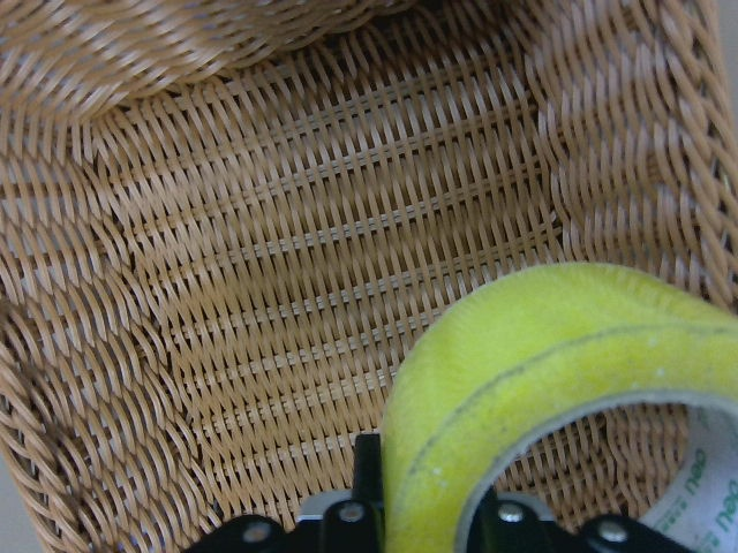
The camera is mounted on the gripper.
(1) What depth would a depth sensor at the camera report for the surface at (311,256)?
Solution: 22.9 cm
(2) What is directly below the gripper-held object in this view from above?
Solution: The woven basket is below it.
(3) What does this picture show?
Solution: A black gripper holds a roll of yellow tape over an otherwise empty woven wicker basket.
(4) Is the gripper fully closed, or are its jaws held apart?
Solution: Its jaws are held apart, with the roll of tape between them.
